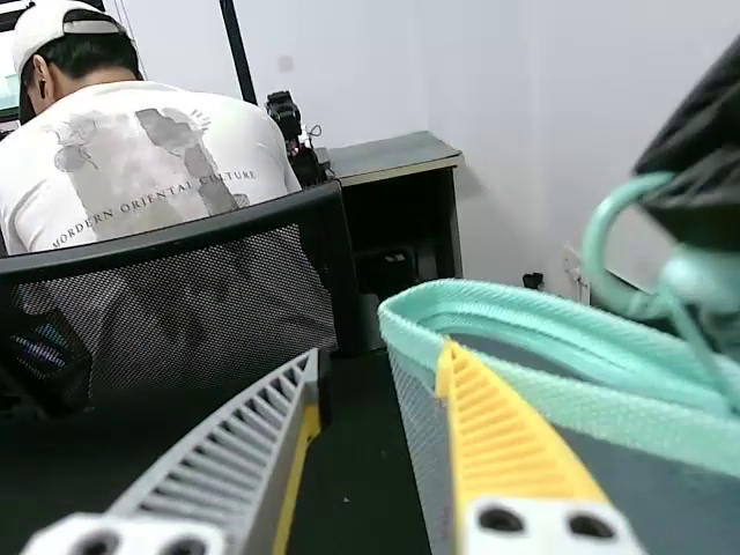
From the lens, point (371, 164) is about 6.8 ft away.
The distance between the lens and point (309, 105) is 7.4 ft.
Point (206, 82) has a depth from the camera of 6.6 ft.
